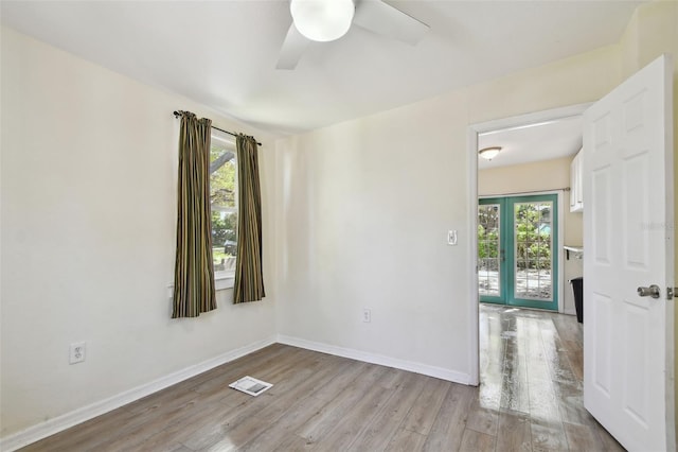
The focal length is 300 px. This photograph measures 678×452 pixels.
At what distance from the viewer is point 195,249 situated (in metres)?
2.67

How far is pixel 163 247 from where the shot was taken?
2.56 metres

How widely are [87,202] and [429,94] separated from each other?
2.79 metres

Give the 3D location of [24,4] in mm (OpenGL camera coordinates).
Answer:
(-1686, 1186, -1636)

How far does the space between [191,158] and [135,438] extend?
2.06 m

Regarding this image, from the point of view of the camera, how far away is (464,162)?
8.45ft

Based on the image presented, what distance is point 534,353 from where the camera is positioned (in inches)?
124

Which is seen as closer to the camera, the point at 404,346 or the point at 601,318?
the point at 601,318

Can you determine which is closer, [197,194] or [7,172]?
[7,172]

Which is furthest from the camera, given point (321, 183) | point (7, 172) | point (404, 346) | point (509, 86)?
point (321, 183)

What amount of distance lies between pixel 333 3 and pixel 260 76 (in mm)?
1225

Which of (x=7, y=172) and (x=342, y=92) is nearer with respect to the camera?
(x=7, y=172)

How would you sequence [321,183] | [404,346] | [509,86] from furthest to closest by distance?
[321,183]
[404,346]
[509,86]

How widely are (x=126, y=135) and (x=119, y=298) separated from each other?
48.8 inches

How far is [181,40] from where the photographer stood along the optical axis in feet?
6.33

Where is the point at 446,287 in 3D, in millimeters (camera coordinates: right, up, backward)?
(932, -528, -2643)

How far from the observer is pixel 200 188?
2.73 meters

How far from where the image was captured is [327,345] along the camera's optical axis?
3.34 meters

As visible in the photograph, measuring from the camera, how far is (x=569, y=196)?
193 inches

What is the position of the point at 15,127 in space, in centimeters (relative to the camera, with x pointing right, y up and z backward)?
(-194, 59, -183)

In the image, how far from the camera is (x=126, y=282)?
2324mm

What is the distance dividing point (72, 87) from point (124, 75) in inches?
14.3

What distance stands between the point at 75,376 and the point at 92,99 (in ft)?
6.26
